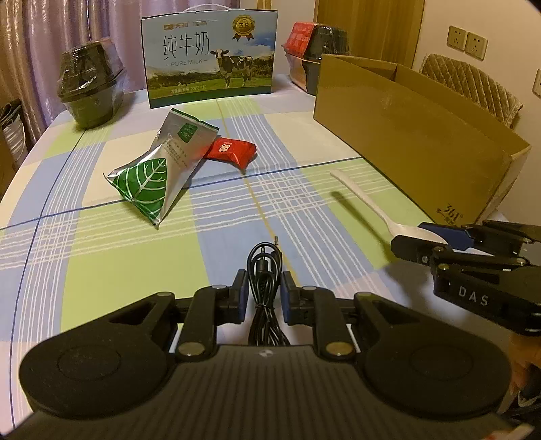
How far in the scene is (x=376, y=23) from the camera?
61.9cm

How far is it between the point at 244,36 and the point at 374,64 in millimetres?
265

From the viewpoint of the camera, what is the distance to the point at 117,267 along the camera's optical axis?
0.675 ft

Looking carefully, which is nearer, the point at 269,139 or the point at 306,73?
the point at 269,139

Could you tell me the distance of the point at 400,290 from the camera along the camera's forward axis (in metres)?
0.202

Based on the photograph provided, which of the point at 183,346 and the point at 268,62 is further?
the point at 268,62

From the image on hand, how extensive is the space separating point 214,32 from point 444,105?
0.467 metres

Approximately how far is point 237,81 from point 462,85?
0.751m

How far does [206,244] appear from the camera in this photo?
0.234 meters

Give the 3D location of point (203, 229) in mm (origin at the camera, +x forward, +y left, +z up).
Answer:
(247, 63, -15)

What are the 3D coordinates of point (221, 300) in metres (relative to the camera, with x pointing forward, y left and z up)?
(0.104, 0.019, -0.037)

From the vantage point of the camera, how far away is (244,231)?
0.249 m

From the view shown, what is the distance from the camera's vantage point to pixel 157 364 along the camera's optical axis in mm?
51

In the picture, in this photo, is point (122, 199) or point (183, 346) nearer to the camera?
point (183, 346)

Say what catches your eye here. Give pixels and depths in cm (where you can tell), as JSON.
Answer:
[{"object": "checked tablecloth", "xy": [101, 271], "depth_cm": 20.0}, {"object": "coiled black cable", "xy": [265, 271]}, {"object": "milk carton", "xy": [209, 57], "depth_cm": 42.8}, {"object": "red packet", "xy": [233, 152], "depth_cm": 31.3}]

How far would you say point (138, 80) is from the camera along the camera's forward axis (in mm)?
1131

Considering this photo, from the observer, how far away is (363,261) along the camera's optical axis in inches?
8.89

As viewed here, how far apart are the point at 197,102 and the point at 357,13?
0.608 m
